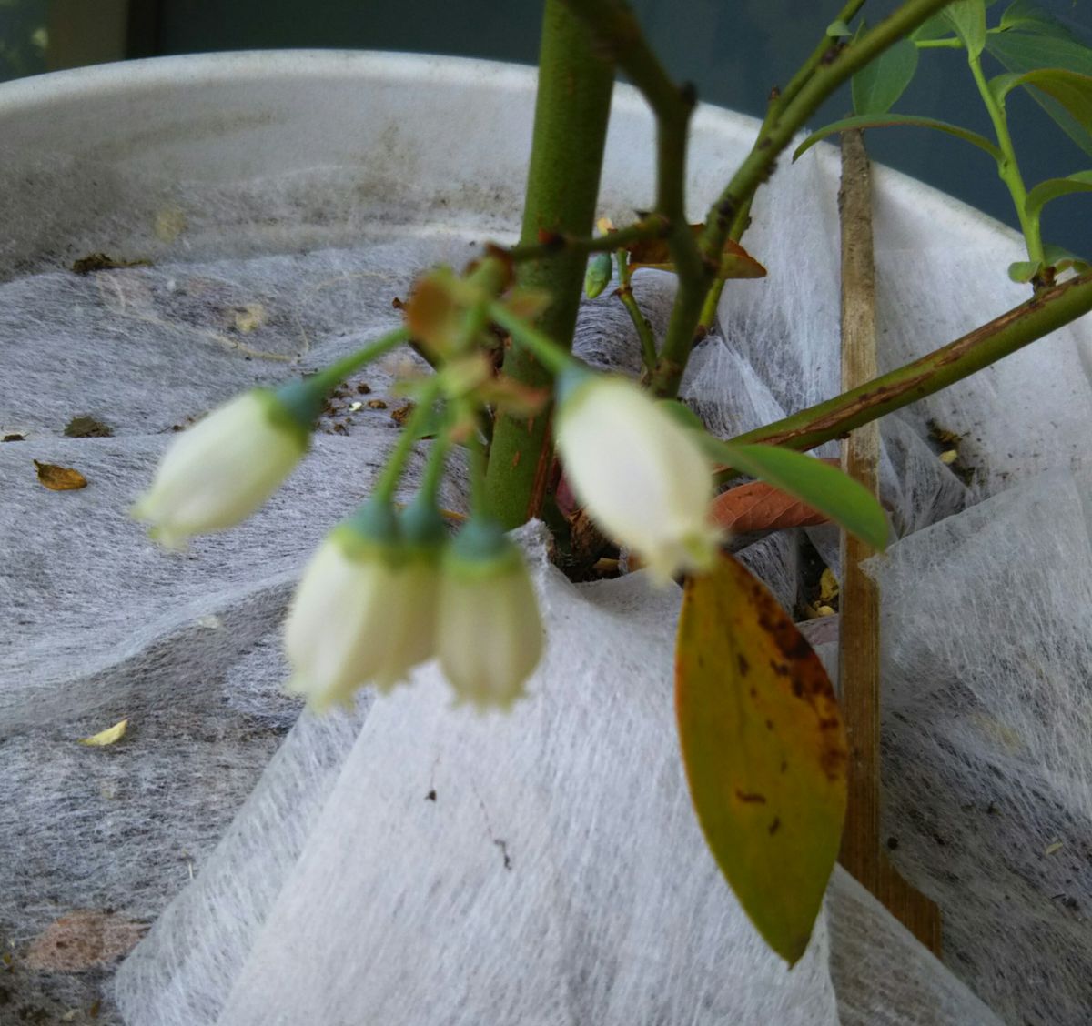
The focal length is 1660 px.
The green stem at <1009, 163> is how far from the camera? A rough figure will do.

Around 32 cm

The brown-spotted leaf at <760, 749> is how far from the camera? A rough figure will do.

Around 19 cm

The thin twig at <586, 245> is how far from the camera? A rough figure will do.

Around 17 cm

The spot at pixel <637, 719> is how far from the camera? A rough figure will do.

Around 22 cm

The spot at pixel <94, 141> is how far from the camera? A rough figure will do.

Around 36 cm

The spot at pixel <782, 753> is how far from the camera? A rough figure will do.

Around 20 cm

